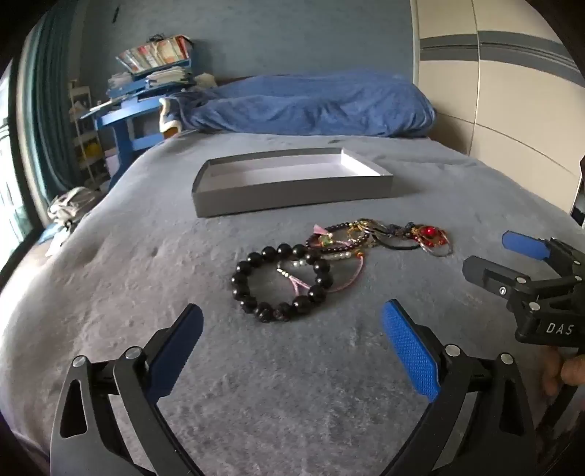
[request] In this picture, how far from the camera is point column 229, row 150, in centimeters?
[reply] Looks like 59.8 centimetres.
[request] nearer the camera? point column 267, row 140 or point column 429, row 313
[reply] Point column 429, row 313.
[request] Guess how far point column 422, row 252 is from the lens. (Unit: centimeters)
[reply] Roughly 21.4 centimetres.
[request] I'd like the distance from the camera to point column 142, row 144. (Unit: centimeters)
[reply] Point column 142, row 144 sits about 141.1 centimetres away.
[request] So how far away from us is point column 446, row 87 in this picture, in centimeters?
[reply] It's 114.3 centimetres away.
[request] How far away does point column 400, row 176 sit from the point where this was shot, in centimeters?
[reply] 42.1 centimetres, roughly.
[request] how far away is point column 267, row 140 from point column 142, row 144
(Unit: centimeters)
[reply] Looks like 142.0 centimetres.
